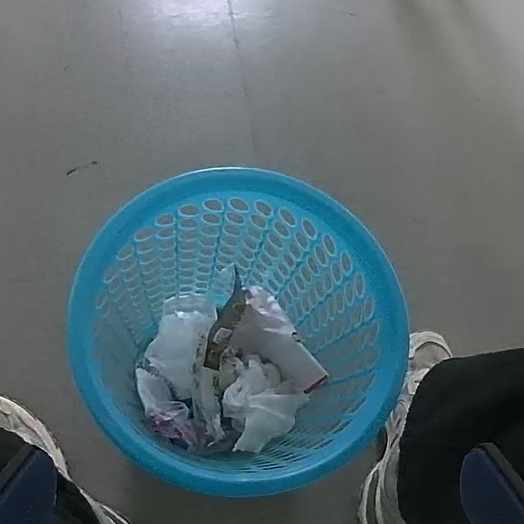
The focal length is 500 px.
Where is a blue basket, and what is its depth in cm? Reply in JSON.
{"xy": [292, 242], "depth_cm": 46.2}
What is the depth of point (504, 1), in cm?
101.5
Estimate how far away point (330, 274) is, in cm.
45.7
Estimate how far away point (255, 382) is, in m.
0.498
